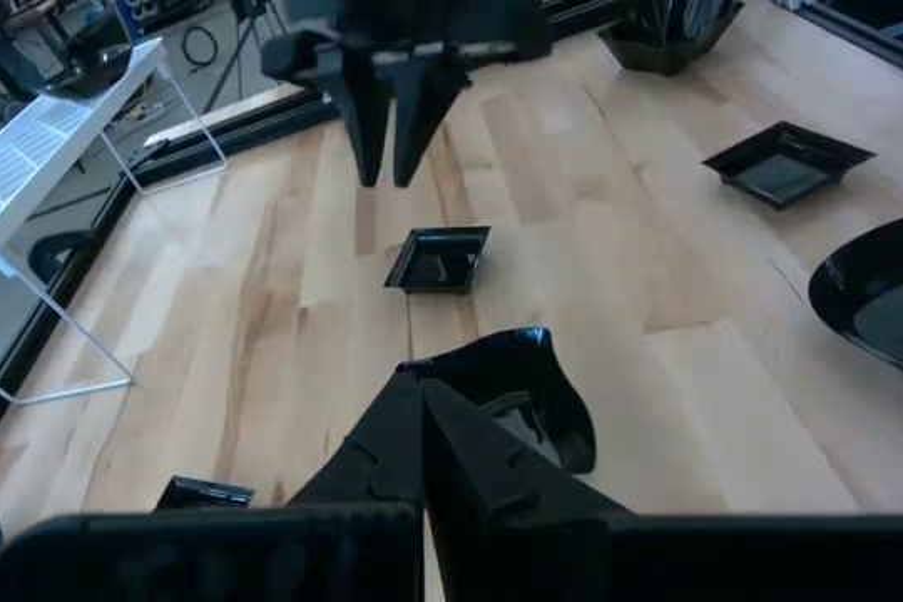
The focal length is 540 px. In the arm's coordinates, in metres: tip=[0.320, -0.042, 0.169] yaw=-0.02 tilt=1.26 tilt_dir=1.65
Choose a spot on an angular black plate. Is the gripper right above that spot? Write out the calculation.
Angular black plate: at (435, 265)
Spot straight below the gripper: below the picture
Error right in the picture ≈ -0.013 m
Error up in the picture ≈ 0.249 m
Picture right, in the arm's axes = (cos(yaw), sin(yaw)) = (cos(-0.02), sin(-0.02)) = (1.000, -0.020)
Picture up, in the arm's axes = (-sin(yaw), cos(yaw)) = (0.020, 1.000)
Move = error right × picture right + error up × picture up = -0.013 × (1.000, -0.020) + 0.249 × (0.020, 1.000) = (-0.008, 0.249) m
New position = tip + move = (0.320, -0.042) + (-0.008, 0.249) = (0.312, 0.207) m
Length of the move = √((-0.008)² + 0.249²) = 0.249 m
Lined up (within 0.02 m)? 0.249 ≥ 0.02, so no
